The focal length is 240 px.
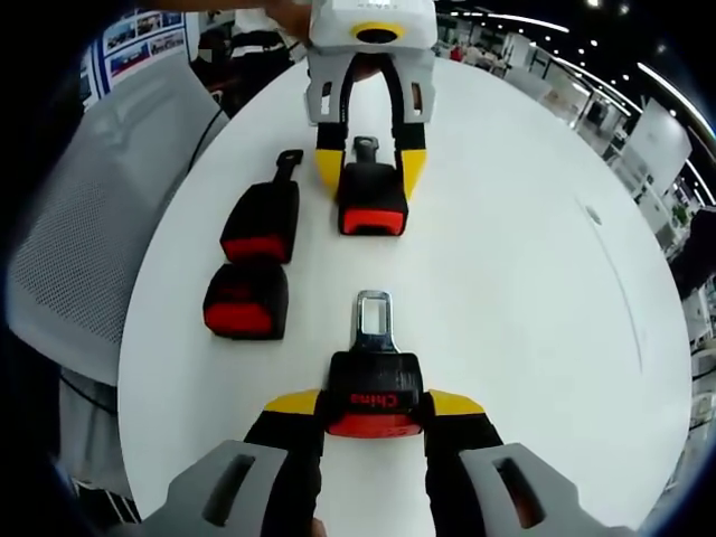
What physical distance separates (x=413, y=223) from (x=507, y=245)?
97 mm

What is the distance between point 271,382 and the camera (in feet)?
0.438

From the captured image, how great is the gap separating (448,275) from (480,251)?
0.046 m

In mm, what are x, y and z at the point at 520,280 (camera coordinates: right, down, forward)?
(140, 2, 183)

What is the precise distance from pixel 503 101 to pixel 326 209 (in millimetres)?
794

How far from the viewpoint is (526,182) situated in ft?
0.867

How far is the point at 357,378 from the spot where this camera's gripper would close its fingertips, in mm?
20

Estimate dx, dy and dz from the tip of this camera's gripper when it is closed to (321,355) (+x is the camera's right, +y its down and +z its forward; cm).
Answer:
(-3.2, -1.2, 2.0)

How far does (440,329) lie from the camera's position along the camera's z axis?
15.8cm

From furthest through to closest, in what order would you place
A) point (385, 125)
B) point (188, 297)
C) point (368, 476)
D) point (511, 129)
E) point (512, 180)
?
1. point (511, 129)
2. point (385, 125)
3. point (512, 180)
4. point (188, 297)
5. point (368, 476)

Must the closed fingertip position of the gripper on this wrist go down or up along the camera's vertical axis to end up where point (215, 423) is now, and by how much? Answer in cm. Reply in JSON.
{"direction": "down", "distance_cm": 3.6}

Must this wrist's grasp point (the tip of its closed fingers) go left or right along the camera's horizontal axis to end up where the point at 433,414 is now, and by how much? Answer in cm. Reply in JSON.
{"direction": "right", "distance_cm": 2.3}

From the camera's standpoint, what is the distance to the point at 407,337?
15.4cm

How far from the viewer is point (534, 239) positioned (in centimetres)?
20.9

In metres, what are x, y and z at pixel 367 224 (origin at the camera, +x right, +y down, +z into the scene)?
(0.002, -0.040, 0.175)

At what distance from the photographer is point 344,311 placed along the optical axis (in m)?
0.160

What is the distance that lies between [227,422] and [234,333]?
0.062 meters

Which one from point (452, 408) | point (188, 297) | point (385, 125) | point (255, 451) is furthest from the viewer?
point (385, 125)

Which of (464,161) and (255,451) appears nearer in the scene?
(255,451)

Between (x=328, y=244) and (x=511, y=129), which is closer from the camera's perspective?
(x=328, y=244)

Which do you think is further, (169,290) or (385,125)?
(385,125)

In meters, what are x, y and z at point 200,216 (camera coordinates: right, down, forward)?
(-0.169, -0.063, 0.196)

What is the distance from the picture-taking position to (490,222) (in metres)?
0.213

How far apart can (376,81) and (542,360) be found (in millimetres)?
638

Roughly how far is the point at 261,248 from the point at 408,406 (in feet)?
0.435

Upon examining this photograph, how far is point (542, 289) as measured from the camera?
180 millimetres

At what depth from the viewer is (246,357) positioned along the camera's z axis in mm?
139
